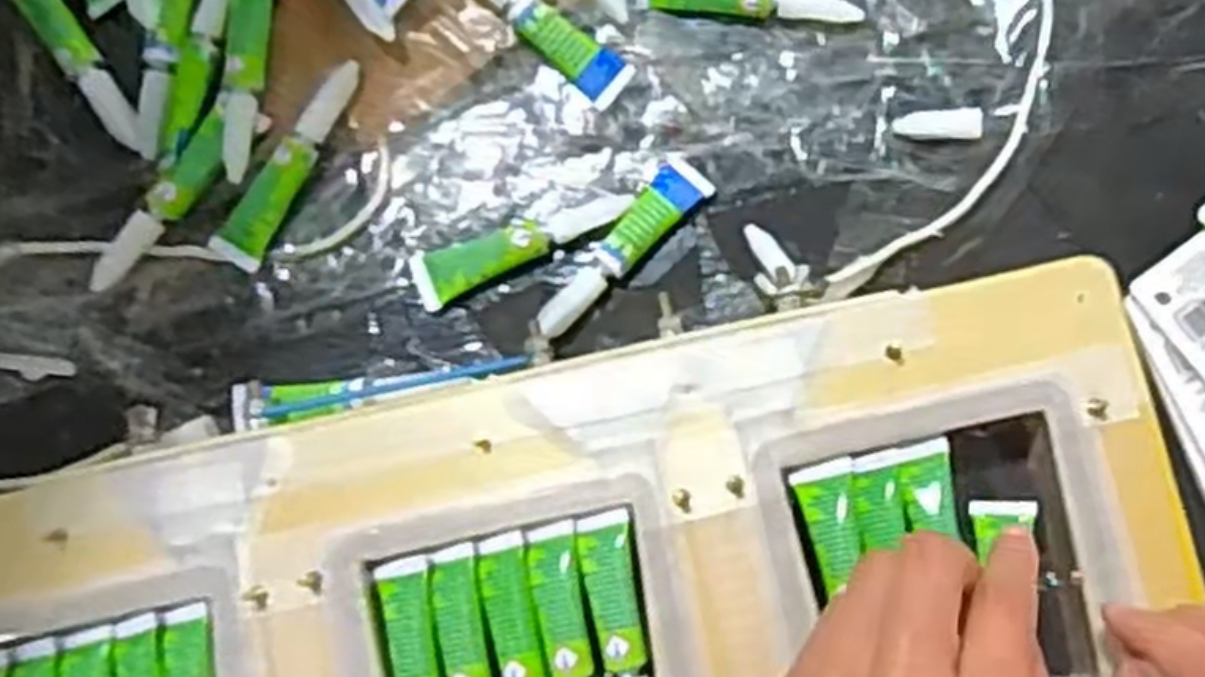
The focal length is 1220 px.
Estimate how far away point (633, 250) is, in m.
0.425
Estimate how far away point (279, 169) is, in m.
0.430
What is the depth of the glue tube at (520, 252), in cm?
43.5
